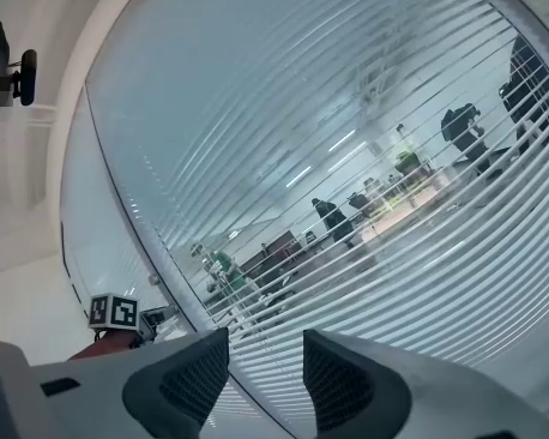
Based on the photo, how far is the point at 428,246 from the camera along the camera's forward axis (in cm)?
20.3

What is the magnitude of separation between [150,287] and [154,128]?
0.409 m

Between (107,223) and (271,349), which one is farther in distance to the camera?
(107,223)

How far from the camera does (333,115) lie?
0.791 ft

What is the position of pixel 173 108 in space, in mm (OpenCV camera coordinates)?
(-210, -242, 326)

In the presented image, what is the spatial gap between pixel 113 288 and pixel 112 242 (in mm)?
218

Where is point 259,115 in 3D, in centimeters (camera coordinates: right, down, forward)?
(-2.2, -16.5, 27.0)

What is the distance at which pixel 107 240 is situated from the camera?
19.45 inches

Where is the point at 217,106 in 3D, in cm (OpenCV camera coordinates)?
(-9.8, -20.4, 29.1)

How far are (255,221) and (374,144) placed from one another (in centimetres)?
20.9

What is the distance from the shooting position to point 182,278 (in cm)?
36.8

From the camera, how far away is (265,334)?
30.8cm

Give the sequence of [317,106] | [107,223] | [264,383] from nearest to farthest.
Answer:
[317,106]
[264,383]
[107,223]

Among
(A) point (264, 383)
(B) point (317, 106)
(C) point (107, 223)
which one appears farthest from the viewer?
(C) point (107, 223)

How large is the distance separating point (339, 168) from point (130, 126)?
535mm

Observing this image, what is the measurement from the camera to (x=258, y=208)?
0.288 meters

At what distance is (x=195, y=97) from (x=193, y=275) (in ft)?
1.193

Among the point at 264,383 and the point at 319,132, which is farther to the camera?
the point at 264,383

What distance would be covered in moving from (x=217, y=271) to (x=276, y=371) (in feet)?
0.821

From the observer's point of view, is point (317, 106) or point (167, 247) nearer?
point (317, 106)

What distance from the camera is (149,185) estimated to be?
376 mm

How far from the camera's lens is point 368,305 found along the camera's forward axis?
0.241 metres

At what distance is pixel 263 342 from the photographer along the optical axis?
1.021 ft
